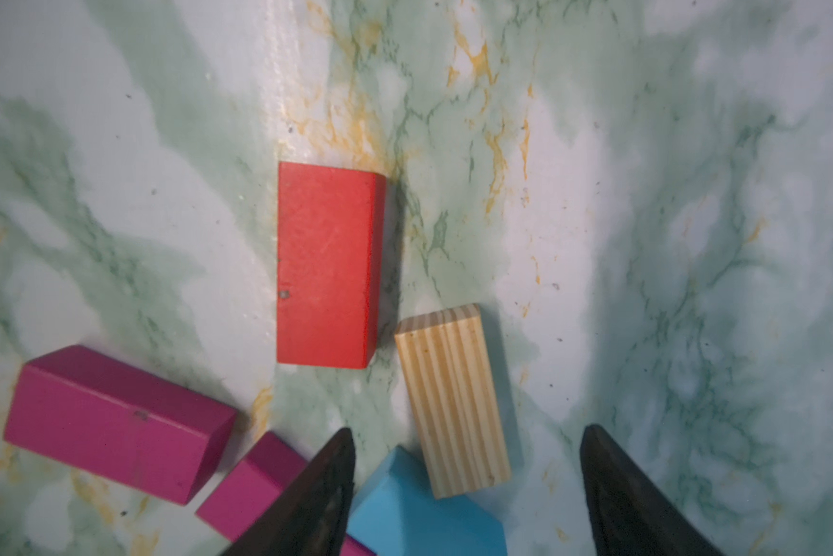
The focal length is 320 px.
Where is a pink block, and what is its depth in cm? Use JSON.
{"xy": [95, 415], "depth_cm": 10.3}
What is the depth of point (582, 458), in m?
0.09
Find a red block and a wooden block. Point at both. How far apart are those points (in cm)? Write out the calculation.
Red block: at (332, 201), depth ≈ 9.7 cm
Wooden block: at (440, 339), depth ≈ 10.8 cm
Difference in the image plane ≈ 5.2 cm
Depth difference = 10.8 − 9.7 = 1.1 cm
Total distance = √(difference in the image plane² + depth difference²) = √(5.2² + 1.1²) = 5.3 cm
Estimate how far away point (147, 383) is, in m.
0.11
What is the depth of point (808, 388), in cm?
13.4
